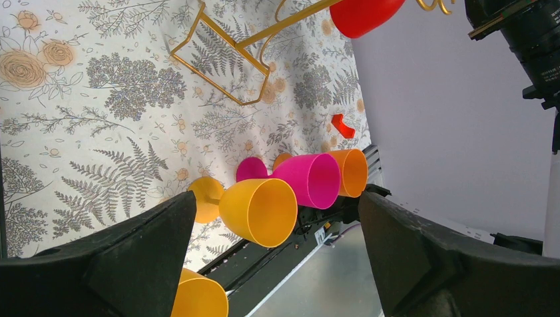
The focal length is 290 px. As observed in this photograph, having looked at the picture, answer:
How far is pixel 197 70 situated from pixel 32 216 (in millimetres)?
288

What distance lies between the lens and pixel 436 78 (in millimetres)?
721

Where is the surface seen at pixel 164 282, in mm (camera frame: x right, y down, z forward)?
(-44, 48, 109)

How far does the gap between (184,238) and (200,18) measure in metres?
0.437

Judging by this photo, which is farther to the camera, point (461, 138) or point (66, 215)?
point (461, 138)

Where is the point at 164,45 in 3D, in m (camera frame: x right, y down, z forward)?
(-0.172, -0.167, 0.426)

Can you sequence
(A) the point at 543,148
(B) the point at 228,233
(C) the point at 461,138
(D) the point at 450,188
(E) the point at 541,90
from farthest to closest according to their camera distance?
(D) the point at 450,188 > (C) the point at 461,138 > (A) the point at 543,148 > (B) the point at 228,233 > (E) the point at 541,90

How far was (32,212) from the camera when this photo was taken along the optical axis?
317mm

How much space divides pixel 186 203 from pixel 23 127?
0.302 metres

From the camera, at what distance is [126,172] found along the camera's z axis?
0.386m

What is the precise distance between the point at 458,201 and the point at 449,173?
87 millimetres

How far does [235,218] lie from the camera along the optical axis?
0.339 m

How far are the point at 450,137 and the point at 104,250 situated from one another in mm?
840

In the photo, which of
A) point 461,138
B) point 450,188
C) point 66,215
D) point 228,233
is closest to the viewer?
point 66,215

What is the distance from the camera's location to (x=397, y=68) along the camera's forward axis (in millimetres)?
775

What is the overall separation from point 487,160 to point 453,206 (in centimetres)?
16.6

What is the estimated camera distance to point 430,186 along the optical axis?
0.832 m

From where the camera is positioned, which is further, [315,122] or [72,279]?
[315,122]

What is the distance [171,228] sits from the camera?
4.56 inches

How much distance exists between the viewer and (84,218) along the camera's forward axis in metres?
0.351

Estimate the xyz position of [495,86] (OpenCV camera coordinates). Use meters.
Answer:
(0.493, -0.166, 0.647)

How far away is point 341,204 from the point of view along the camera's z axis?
0.628 m

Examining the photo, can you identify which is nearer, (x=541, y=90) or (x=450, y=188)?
(x=541, y=90)
